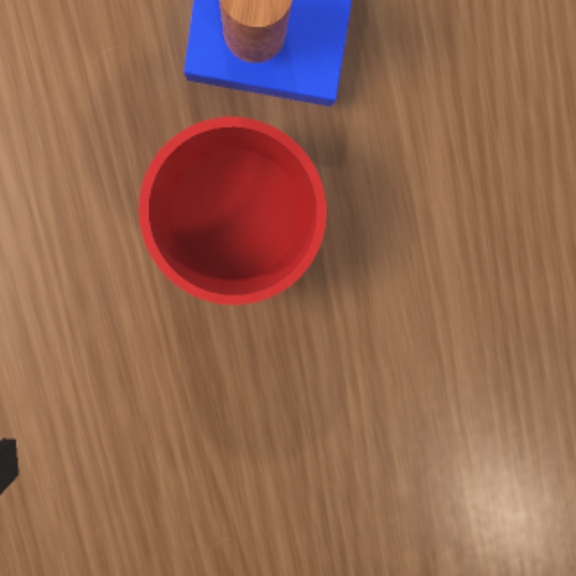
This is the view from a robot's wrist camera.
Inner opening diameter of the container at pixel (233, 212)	7.2 cm
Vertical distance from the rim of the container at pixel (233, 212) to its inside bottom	3.9 cm
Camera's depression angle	83°
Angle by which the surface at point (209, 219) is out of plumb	90°
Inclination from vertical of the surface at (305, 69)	90°
